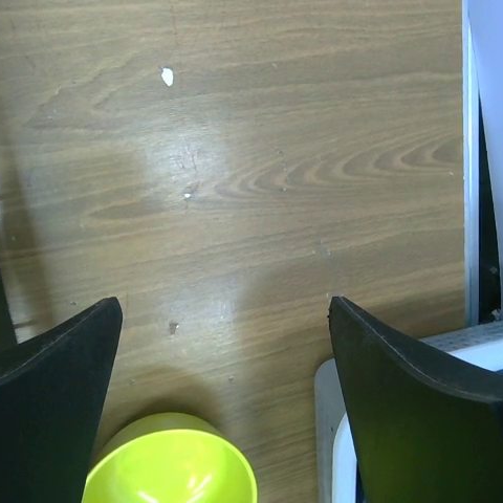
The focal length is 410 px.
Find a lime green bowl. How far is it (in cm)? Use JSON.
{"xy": [168, 458], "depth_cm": 29.1}
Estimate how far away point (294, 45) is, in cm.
27.3
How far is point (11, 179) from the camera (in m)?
0.242
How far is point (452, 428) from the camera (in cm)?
6.2
